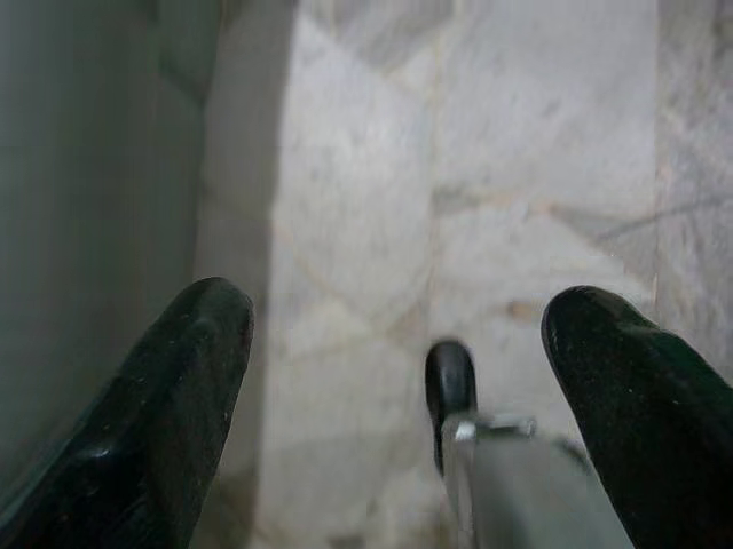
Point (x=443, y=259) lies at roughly 670 mm from the camera.
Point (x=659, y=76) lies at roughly 653 mm from the camera.
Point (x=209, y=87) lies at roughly 655 mm from the camera.
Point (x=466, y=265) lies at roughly 667 mm from the camera.
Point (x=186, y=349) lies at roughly 72 mm from the camera.
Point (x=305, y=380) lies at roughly 686 mm from the camera.
